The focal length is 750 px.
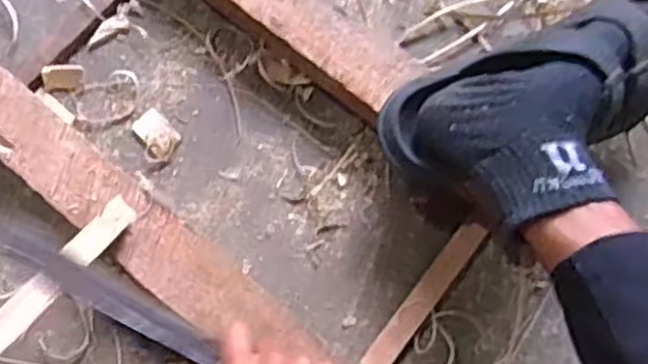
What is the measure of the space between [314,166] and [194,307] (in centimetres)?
15.7

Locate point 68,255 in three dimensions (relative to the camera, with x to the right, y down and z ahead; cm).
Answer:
(-17.4, 5.1, 49.7)

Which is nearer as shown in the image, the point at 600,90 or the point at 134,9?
the point at 600,90

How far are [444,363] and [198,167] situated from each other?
0.246m

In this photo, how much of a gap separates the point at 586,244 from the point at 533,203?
0.132 ft

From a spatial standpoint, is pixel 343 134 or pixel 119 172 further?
pixel 343 134

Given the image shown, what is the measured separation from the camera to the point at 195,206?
606mm

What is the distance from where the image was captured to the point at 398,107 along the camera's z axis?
547 mm

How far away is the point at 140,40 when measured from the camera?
63.3 centimetres

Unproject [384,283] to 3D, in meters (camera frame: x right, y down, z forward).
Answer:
(0.046, 0.081, 0.611)

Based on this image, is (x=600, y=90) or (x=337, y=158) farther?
(x=337, y=158)

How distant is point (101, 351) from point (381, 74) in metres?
0.308

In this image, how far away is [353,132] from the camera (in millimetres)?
630

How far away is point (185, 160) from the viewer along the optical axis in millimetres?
615

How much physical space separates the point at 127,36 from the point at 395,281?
0.306m

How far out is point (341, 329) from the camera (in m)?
0.599

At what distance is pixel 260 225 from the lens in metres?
0.608

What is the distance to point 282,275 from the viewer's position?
600mm

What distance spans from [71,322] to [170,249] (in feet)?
0.347

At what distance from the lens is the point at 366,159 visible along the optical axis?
0.626 m

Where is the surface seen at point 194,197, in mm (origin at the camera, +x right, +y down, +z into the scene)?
(-107, 13, 608)
